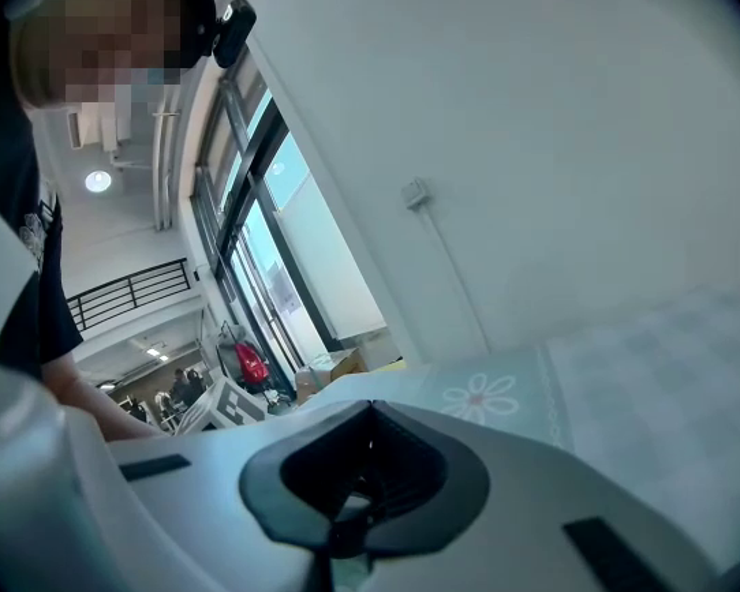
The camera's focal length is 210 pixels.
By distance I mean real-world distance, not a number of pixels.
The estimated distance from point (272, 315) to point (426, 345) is 195.1 centimeters.
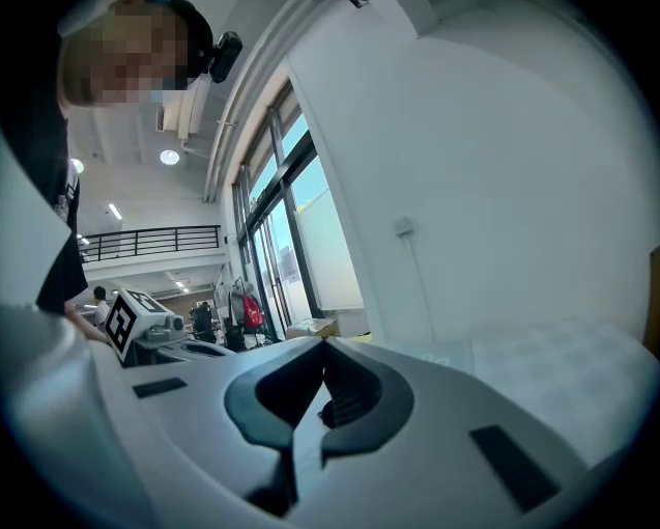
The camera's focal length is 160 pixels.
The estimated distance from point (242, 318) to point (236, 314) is 16.9 centimeters.
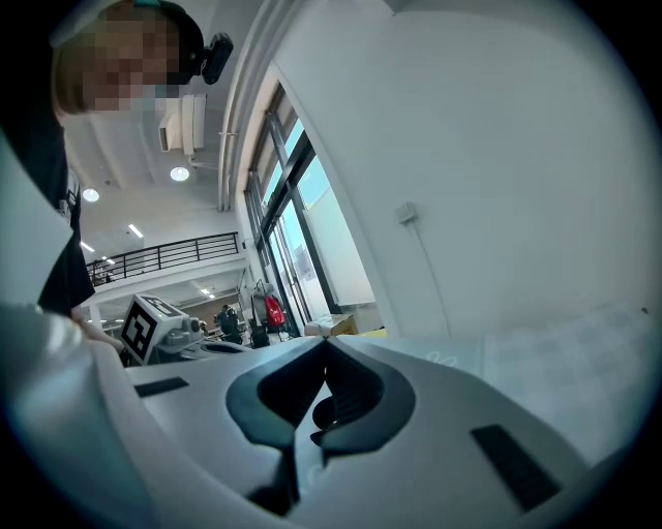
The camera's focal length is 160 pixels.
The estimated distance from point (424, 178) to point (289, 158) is 176.8 centimeters.
